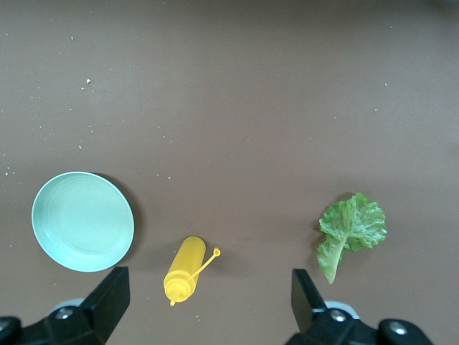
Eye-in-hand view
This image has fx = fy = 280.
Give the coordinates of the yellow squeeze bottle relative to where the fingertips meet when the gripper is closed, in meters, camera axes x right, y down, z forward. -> -0.062, 0.095, 0.237
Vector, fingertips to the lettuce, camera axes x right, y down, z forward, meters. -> 0.235, 0.031, 0.345
